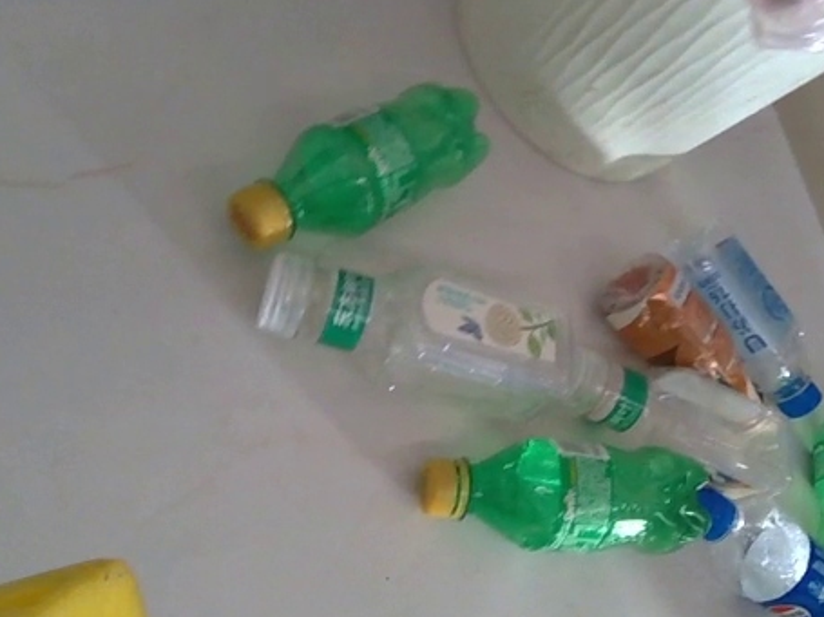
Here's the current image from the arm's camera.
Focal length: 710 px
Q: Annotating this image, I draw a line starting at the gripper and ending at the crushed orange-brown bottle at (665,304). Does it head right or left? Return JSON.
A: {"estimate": "right"}
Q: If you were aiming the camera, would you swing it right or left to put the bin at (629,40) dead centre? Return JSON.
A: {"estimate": "right"}
